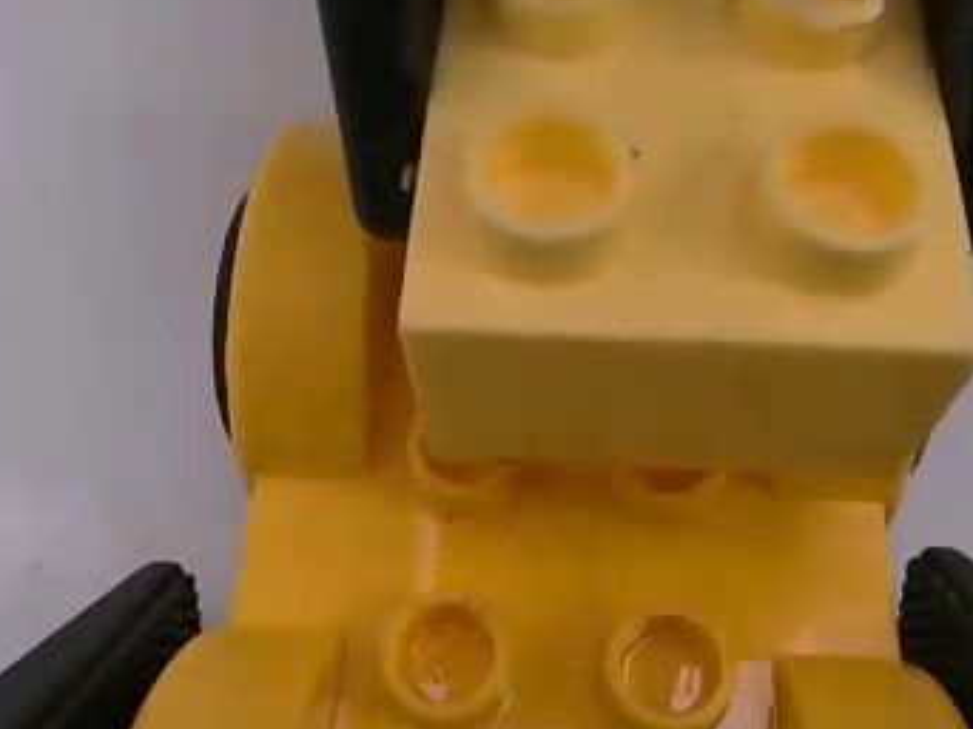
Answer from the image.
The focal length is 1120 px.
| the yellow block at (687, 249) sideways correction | right by 0.8 centimeters |
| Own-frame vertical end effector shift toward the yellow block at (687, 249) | up |
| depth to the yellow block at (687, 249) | 6.4 centimeters |
